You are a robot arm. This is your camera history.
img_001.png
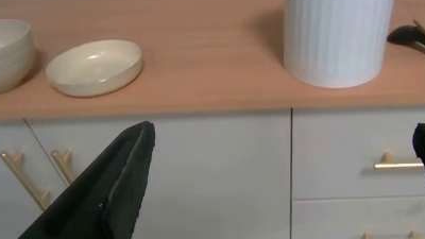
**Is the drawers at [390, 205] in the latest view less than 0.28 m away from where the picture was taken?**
no

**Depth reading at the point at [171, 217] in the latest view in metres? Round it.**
0.65 m

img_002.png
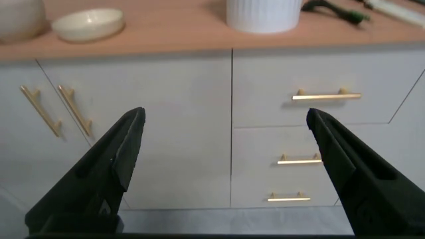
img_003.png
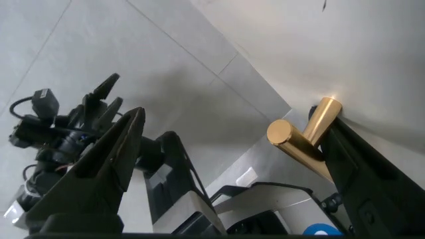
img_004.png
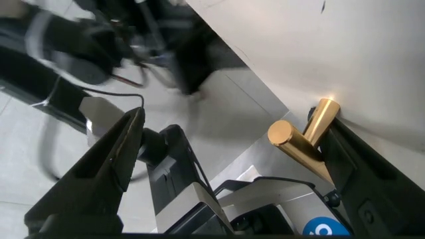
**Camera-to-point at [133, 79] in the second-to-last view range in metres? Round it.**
0.58 m

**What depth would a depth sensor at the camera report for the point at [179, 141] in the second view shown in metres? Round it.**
0.57 m

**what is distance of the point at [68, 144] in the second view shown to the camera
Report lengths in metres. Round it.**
0.59 m

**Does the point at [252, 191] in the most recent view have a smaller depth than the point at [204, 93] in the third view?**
no

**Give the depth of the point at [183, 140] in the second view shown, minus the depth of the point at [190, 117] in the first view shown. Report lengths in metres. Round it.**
0.08 m

